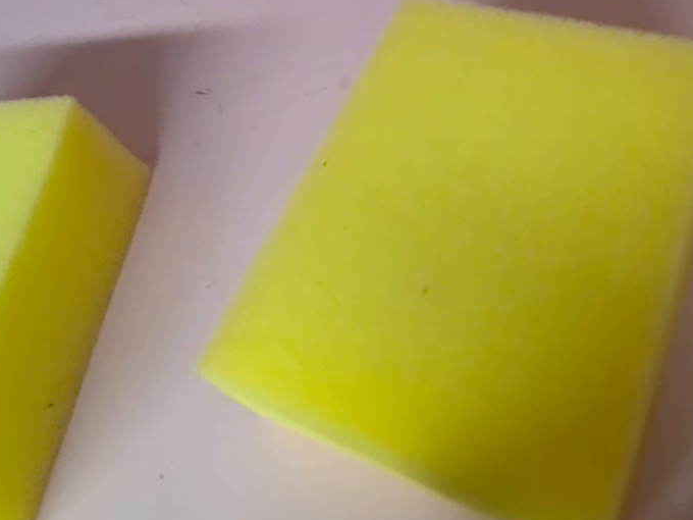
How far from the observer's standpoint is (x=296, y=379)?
0.116m

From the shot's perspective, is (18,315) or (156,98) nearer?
(18,315)

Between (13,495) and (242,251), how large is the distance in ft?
0.204

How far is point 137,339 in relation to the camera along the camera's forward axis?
0.545 ft

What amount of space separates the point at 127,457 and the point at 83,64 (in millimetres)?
115

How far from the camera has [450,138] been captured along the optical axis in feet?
0.415

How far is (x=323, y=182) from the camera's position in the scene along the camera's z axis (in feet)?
0.431

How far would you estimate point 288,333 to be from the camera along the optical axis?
12.0 centimetres

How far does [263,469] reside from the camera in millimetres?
141

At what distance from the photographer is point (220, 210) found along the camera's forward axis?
0.174m

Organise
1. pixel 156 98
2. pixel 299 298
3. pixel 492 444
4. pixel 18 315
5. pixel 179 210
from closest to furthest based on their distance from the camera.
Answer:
pixel 492 444 → pixel 299 298 → pixel 18 315 → pixel 179 210 → pixel 156 98

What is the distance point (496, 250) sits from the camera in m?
0.114

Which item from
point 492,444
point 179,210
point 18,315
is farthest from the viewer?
point 179,210

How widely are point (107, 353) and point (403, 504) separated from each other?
77mm

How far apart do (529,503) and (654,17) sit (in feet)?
0.371

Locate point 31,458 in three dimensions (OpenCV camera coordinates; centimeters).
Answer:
(-6.1, 3.7, 15.4)

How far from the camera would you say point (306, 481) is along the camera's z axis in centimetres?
13.7

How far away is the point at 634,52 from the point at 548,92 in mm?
18

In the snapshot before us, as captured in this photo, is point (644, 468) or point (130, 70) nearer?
point (644, 468)

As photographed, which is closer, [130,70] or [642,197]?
[642,197]

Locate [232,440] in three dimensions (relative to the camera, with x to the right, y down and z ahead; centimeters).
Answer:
(-2.1, 3.3, 14.6)

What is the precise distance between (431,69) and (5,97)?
0.144 metres

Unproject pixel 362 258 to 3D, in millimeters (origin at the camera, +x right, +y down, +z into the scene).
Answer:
(4, -1, 122)
